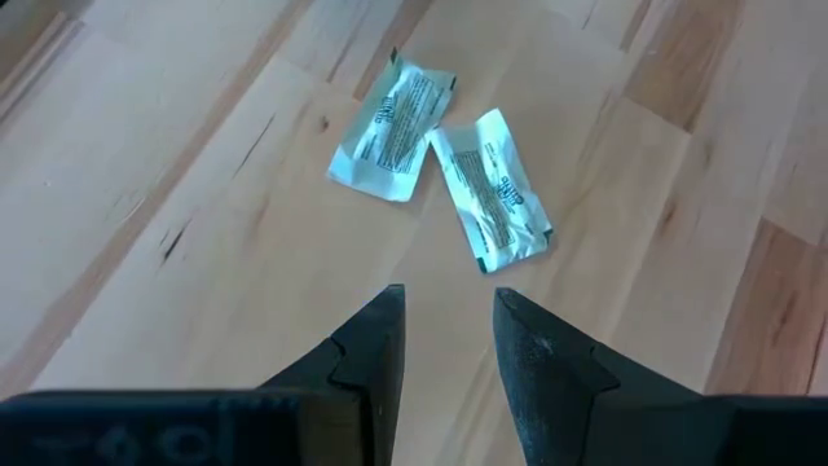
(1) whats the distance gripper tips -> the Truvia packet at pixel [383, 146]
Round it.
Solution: 3in
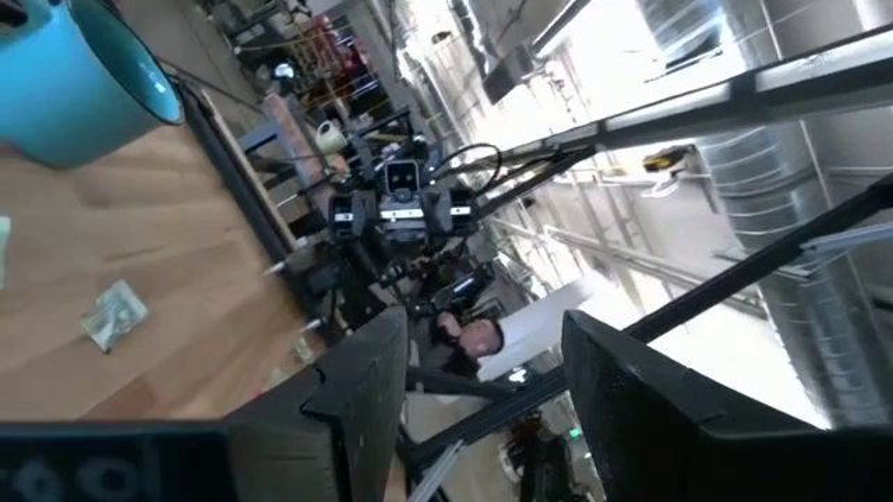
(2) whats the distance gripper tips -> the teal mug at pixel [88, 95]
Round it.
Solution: 15in
